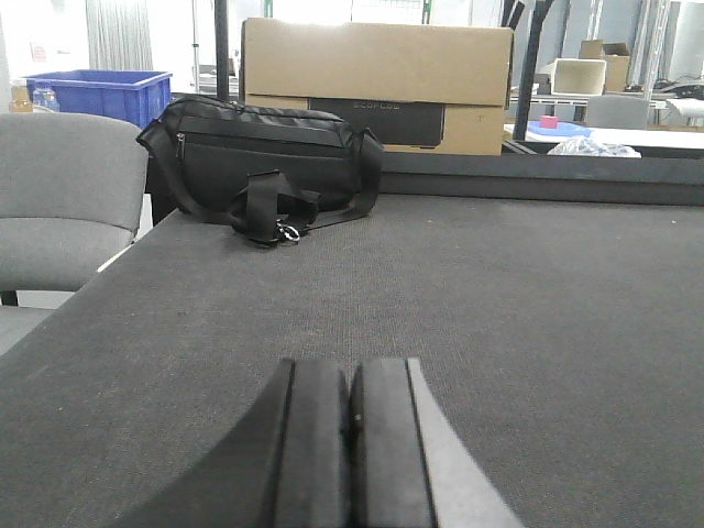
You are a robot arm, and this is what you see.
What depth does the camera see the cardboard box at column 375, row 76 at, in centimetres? 92 centimetres.
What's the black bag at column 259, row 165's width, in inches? 13 inches.
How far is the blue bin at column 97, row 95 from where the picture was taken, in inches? 58 inches.
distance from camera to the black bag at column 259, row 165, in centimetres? 79 centimetres.
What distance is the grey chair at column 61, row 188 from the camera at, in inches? 47 inches.
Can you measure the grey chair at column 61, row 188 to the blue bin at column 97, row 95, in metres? 0.39 metres.
